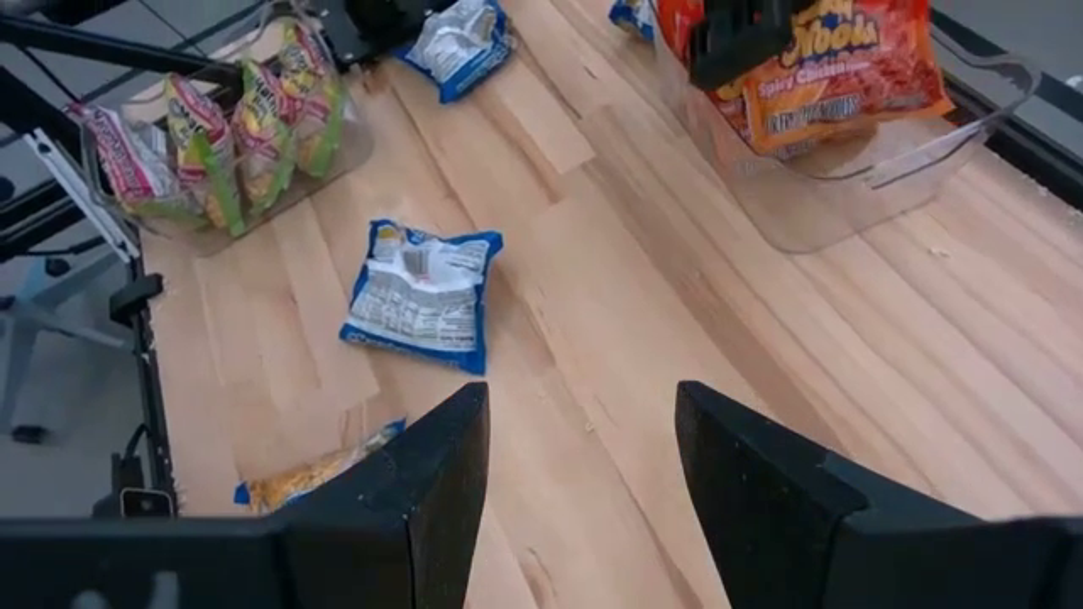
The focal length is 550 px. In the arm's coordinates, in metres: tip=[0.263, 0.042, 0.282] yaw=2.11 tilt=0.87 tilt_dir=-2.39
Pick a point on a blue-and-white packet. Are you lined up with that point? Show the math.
Blue-and-white packet: at (418, 288)
Going straight down, the gripper lands at: (660, 539)
Offset right in the image ≈ -0.173 m
Offset up in the image ≈ 0.191 m
Image right, in the arm's axes = (cos(yaw), sin(yaw)) = (cos(2.11), sin(2.11)) = (-0.513, 0.858)
Image up, in the arm's axes = (-sin(yaw), cos(yaw)) = (-0.858, -0.513)
Move = offset right * image right + offset up * image up = -0.173 * (-0.513, 0.858) + 0.191 * (-0.858, -0.513) = (-0.075, -0.246) m
Goal = tip + move = (0.263, 0.042) + (-0.075, -0.246) = (0.188, -0.204) m
Length of the move = sqrt((-0.075)^2 + (-0.246)^2) = 0.257 m
Lined up (within 0.02 m)? 0.257 >= 0.02, so no
